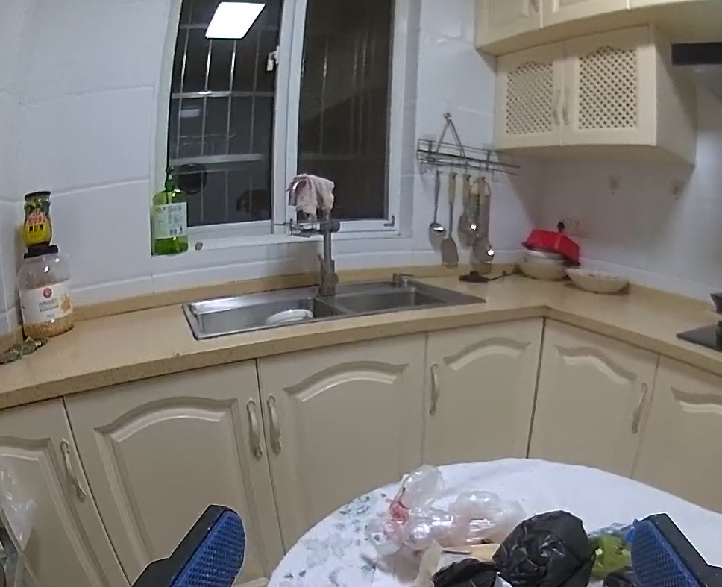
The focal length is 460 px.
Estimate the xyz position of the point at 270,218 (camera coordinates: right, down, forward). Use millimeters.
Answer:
(-311, -260, 1601)

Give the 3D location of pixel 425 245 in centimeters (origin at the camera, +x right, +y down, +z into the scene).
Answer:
(24.0, -18.3, 179.6)

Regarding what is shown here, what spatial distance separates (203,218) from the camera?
1.500 meters

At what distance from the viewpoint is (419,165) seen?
1.748 metres

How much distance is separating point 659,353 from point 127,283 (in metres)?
1.484

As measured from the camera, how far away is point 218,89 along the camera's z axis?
4.816 feet

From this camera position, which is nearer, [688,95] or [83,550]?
[83,550]

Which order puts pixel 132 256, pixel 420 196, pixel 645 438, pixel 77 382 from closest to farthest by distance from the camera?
pixel 77 382, pixel 645 438, pixel 132 256, pixel 420 196

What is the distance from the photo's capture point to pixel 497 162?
1.877 metres

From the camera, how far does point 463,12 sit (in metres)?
1.742

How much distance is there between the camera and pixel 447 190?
1802mm

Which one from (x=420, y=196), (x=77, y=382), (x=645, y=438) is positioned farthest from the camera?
(x=420, y=196)

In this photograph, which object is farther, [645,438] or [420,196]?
[420,196]

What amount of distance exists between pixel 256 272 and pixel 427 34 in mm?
1134

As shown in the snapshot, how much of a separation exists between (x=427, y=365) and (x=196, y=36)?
1.324 meters

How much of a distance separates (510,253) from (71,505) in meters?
1.811

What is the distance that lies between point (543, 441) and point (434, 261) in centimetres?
78.6

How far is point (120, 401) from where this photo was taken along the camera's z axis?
84.5 cm

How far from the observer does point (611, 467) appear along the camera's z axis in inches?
45.03

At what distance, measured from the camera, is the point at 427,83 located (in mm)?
1725

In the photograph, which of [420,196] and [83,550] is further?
[420,196]

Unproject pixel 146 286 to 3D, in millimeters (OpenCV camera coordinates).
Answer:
(-653, -43, 1351)

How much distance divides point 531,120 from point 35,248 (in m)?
1.743
